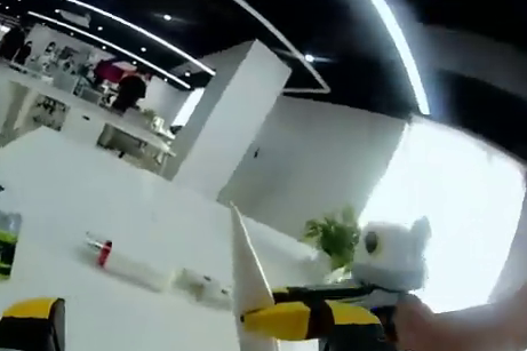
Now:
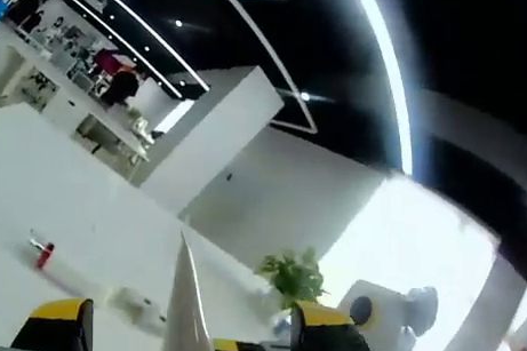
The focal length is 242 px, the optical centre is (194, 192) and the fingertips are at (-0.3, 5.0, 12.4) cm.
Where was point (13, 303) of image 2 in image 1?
[83, 302]
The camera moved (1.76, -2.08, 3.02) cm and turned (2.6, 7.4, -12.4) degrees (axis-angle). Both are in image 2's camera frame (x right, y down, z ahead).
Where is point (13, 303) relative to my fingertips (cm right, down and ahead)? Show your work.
In image 1: (83, 302)
Lens distortion: too large to triangulate
Depth ≈ 22.1 cm
Right of the camera ≈ -23.3 cm
Down from the camera ≈ 14.3 cm
From the fingertips = (right, down, depth) − fingertips = (-23.3, 14.3, 22.1) − (-0.3, 5.0, 12.4) = (-23.0, 9.3, 9.7) cm
Between the fingers? no
